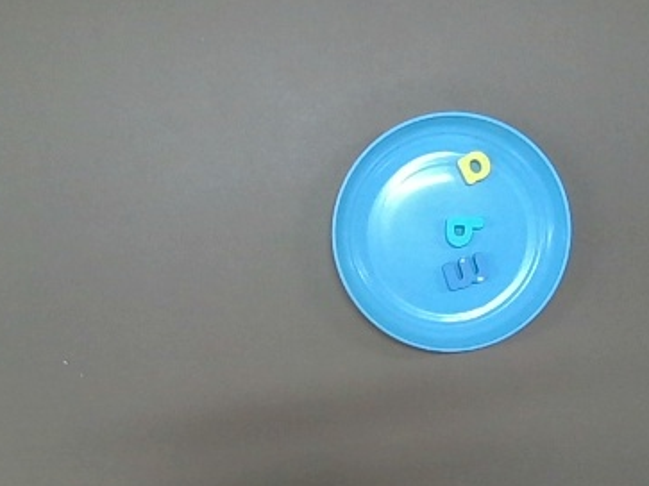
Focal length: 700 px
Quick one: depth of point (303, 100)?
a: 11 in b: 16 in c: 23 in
c
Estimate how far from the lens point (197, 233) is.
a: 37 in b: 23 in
b
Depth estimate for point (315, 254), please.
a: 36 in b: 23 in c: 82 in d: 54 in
b
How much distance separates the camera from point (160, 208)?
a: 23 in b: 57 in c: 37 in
a
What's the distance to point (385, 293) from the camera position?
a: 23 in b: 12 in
a
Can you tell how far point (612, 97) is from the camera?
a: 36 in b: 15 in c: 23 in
c
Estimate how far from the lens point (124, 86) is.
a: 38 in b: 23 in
b
